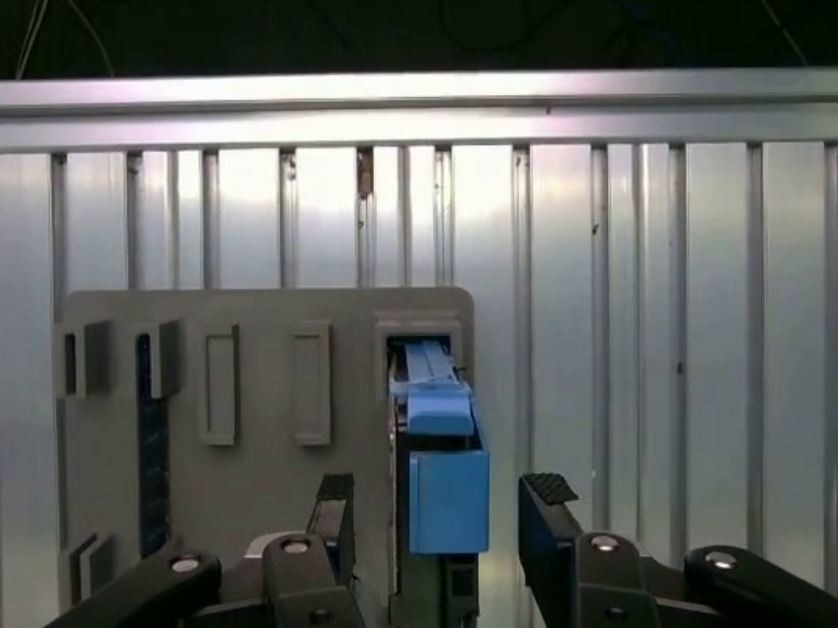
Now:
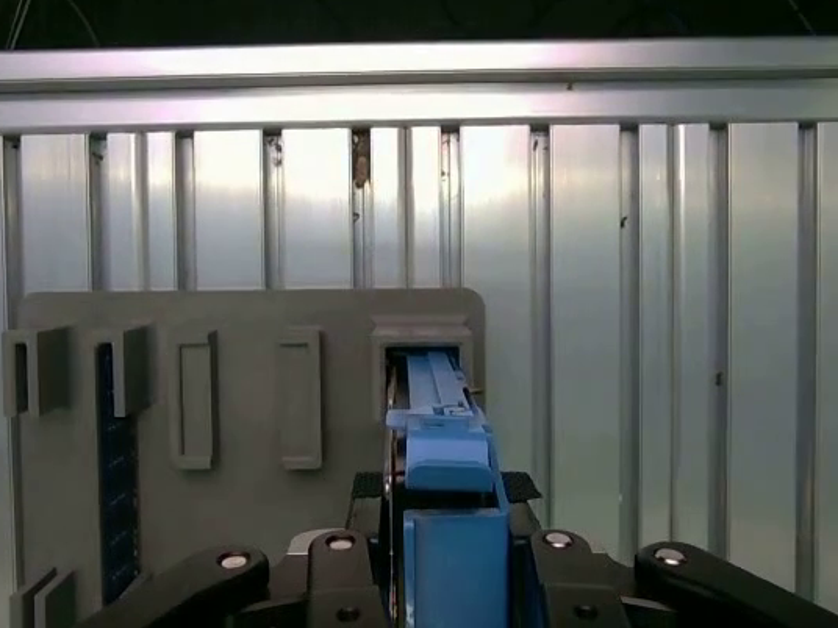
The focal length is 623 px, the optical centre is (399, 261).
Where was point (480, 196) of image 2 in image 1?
[469, 206]
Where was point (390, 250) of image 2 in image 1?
[390, 254]
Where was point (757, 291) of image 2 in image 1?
[712, 290]
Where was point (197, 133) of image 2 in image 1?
[222, 151]
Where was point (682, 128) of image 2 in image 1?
[645, 148]
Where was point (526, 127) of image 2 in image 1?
[509, 146]
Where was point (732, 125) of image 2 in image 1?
[689, 145]
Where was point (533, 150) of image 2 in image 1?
[516, 166]
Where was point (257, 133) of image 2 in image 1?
[274, 151]
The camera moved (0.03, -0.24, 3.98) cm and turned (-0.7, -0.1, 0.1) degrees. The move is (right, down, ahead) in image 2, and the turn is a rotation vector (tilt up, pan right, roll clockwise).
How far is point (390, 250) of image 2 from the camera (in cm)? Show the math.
Match in image 1: (390, 254)
Lens distortion: small
With the camera's turn undone = (390, 254) rotated by (0.7, 0.1, -0.1) degrees = (391, 246)
Disparity in y = 246 - 250 = -4 px, too small to triangulate
Estimated depth: about 28.0 cm
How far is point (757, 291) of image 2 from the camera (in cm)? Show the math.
Match in image 1: (712, 290)
Lens distortion: small
With the camera's turn undone = (712, 290) rotated by (0.7, 0.1, -0.1) degrees = (713, 282)
Disparity in x = 713 - 757 = -44 px
Pixels from centre = 713 - 399 = 314 px
Depth = (focal length * move right - pixels from centre * move ahead) / disparity = (623 * 0.03 - 314 * 3.98) / (-44) = (18.69 - 1249.72) / (-44) = -1231.03 / (-44) = 28.0 cm
